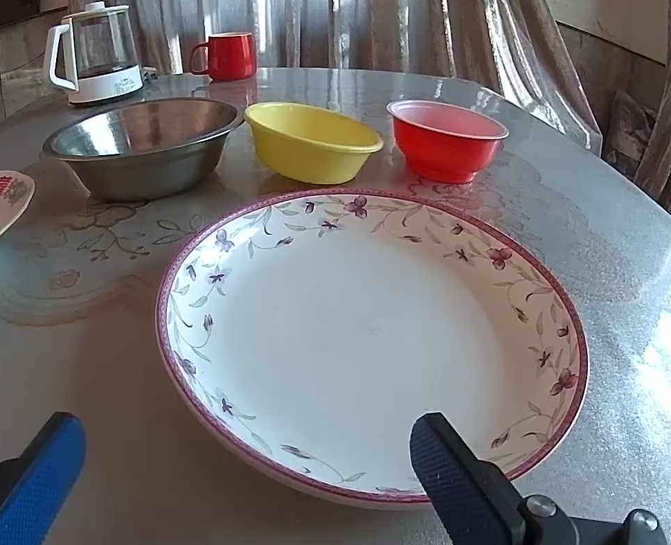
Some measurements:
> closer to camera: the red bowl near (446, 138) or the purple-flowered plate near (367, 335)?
the purple-flowered plate
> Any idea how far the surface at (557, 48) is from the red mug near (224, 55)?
167.1 centimeters
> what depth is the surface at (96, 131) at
33.3 centimeters
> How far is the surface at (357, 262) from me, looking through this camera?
25.3 centimeters
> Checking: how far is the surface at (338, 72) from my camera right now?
79.1 centimeters
